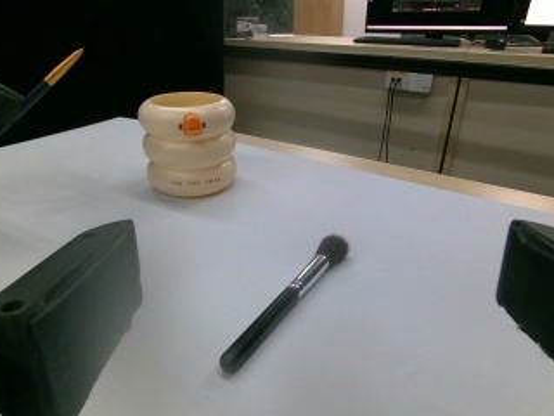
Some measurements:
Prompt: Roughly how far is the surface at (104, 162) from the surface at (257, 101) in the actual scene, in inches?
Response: Approx. 53.7 in

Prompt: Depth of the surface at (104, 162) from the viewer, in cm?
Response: Approx. 51.6 cm

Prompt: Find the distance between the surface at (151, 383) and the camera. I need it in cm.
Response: Approx. 20.9 cm

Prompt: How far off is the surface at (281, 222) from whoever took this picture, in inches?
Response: Approx. 14.5 in

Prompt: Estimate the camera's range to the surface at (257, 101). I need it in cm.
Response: Approx. 179.7 cm

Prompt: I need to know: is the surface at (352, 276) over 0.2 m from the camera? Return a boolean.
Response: True

